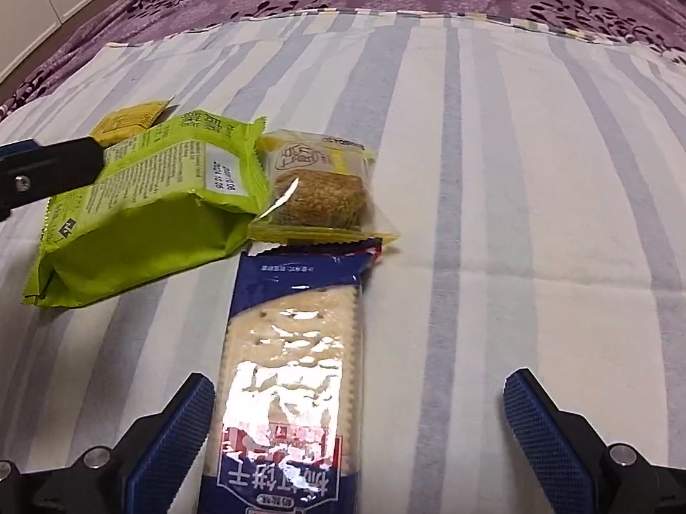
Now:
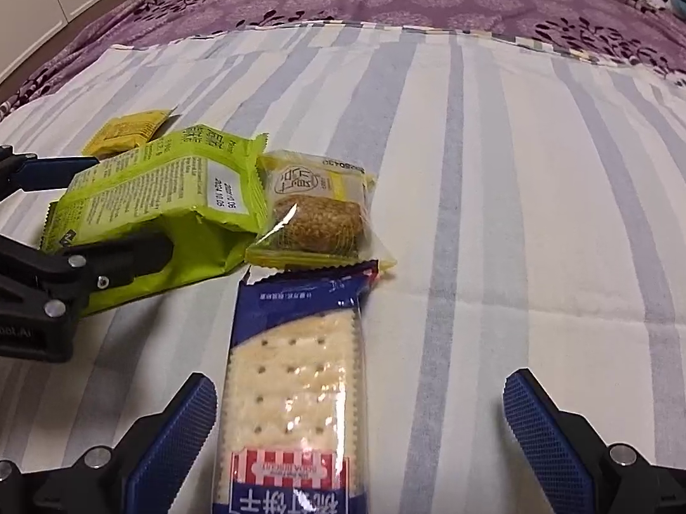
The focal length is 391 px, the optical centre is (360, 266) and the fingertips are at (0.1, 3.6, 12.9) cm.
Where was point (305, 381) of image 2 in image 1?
[302, 355]
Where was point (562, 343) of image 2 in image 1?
[569, 311]
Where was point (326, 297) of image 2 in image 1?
[328, 272]
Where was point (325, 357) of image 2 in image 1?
[324, 332]
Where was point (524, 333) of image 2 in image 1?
[531, 301]
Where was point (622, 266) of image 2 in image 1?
[626, 235]
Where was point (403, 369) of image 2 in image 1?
[407, 342]
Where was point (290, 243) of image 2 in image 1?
[292, 219]
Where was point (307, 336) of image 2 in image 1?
[307, 310]
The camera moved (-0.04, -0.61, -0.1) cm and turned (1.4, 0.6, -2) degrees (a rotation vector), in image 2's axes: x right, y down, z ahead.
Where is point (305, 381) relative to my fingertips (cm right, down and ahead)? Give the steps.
Match in image 1: (302, 355)
Lens distortion: too large to triangulate
Depth by eye ~ 11.8 cm
Right of the camera = (x - centre x) * depth / focal length = (305 - 360) * 11.8 / 391 = -1.7 cm
Down from the camera = (y - centre y) * depth / focal length = (381 - 266) * 11.8 / 391 = 3.5 cm
From the fingertips = (right, down, depth) - fingertips = (-1.7, 3.5, 11.8) - (0.1, 3.6, 12.9) = (-1.8, -0.1, -1.1) cm
Between the fingers? yes
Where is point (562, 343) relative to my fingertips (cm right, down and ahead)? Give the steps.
Match in image 1: (569, 311)
Lens distortion: too large to triangulate
Depth by eye ~ 13.4 cm
Right of the camera ~ 7.8 cm
Down from the camera ~ 2.9 cm
From the fingertips = (right, down, depth) - fingertips = (7.8, 2.9, 13.4) - (0.1, 3.6, 12.9) = (7.7, -0.7, 0.5) cm
Between the fingers? no
